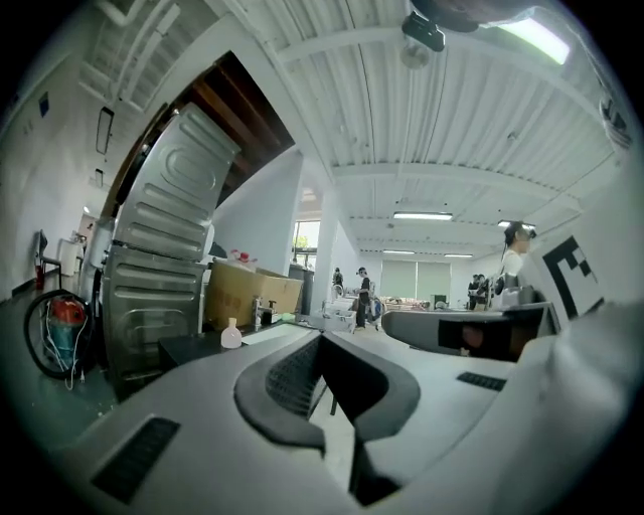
Q1. Is the camera more than 12 metres away from pixel (397, 254)?
A1. Nope

Q2. Compare the depth of the bottle located at (232, 333) and pixel (383, 244); which is closer to the camera?
A2. The bottle located at (232, 333)

Q3. Could you estimate how far pixel (337, 326) is from the camera in m? Round it.
A3. Around 1.0 metres

Q4. Which of pixel (385, 270) and pixel (411, 314) is at the greater distance from the camera?
A4. Pixel (385, 270)

